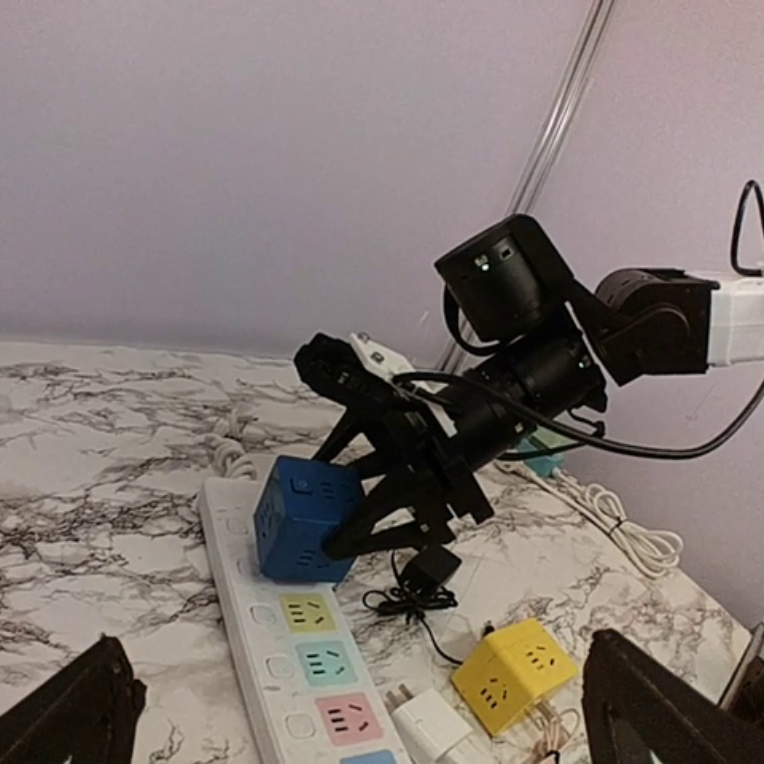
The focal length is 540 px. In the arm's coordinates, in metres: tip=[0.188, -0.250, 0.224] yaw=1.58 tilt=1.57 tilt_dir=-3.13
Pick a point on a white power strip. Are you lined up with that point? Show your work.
White power strip: at (314, 704)
Going straight down, the gripper lands: below the picture
Offset right in the picture ≈ 0.047 m
Offset up in the picture ≈ 0.115 m
Picture right, in the arm's axes = (cos(yaw), sin(yaw)) = (cos(1.58), sin(1.58)) = (-0.009, 1.000)
Picture up, in the arm's axes = (-sin(yaw), cos(yaw)) = (-1.000, -0.009)
Move = offset right × picture right + offset up × picture up = 0.047 × (-0.009, 1.000) + 0.115 × (-1.000, -0.009) = (-0.115, 0.046) m
Goal = tip + move = (0.188, -0.250) + (-0.115, 0.046) = (0.073, -0.204) m
Length of the move = √((-0.115)² + 0.046²) = 0.124 m
Lined up (within 0.02 m)? 0.124 ≥ 0.02, so no
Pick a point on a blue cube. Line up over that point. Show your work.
Blue cube: at (309, 497)
Going straight down, the gripper lands: below the picture
Offset right in the picture ≈ 0.012 m
Offset up in the picture ≈ 0.209 m
Picture right, in the arm's axes = (cos(yaw), sin(yaw)) = (cos(1.58), sin(1.58)) = (-0.009, 1.000)
Picture up, in the arm's axes = (-sin(yaw), cos(yaw)) = (-1.000, -0.009)
Move = offset right × picture right + offset up × picture up = 0.012 × (-0.009, 1.000) + 0.209 × (-1.000, -0.009) = (-0.209, 0.010) m
Goal = tip + move = (0.188, -0.250) + (-0.209, 0.010) = (-0.021, -0.240) m
Length of the move = √((-0.209)² + 0.010²) = 0.209 m
Lined up to begin with (within 0.02 m)? 0.209 ≥ 0.02, so no
